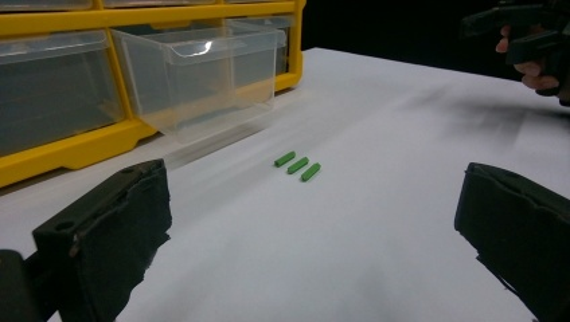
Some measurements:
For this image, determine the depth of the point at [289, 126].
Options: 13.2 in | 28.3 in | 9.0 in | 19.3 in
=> 13.2 in
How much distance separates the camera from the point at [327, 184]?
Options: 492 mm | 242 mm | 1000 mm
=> 242 mm
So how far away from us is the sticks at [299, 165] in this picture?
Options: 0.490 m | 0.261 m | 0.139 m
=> 0.261 m
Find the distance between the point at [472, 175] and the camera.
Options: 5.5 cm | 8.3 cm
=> 8.3 cm
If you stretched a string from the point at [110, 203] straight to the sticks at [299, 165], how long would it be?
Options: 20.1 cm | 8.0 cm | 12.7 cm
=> 20.1 cm
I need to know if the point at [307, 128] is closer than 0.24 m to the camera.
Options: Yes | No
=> No
